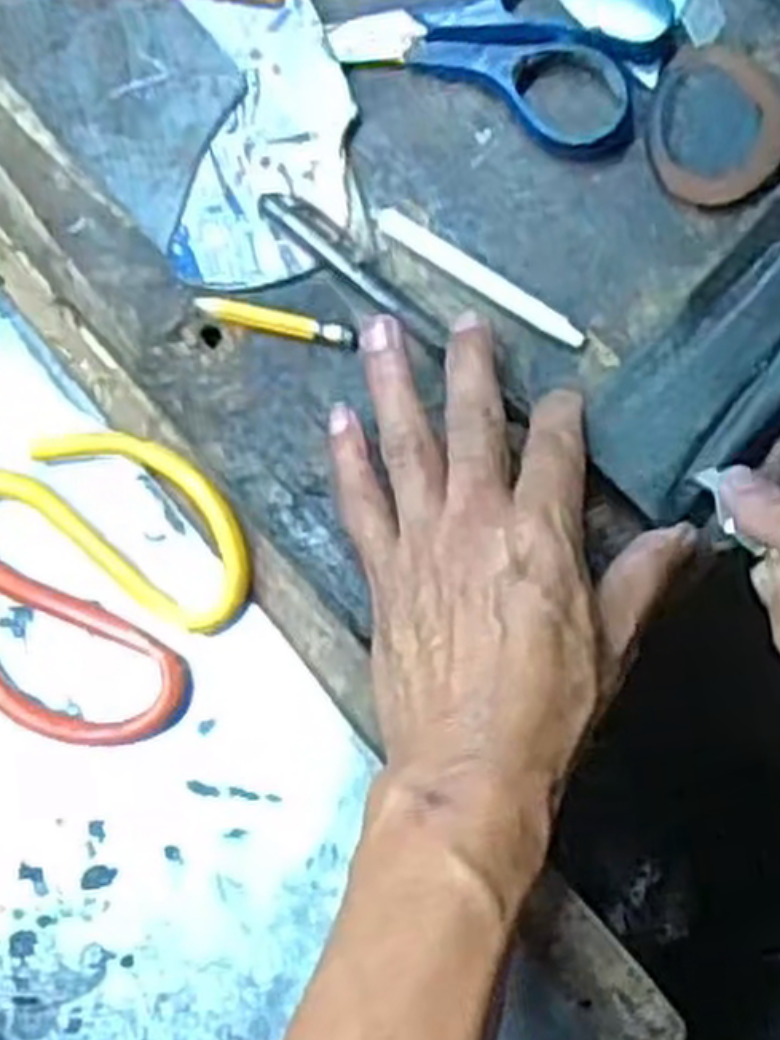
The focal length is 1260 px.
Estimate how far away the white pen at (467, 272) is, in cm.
45.9
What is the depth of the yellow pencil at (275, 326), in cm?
45.9
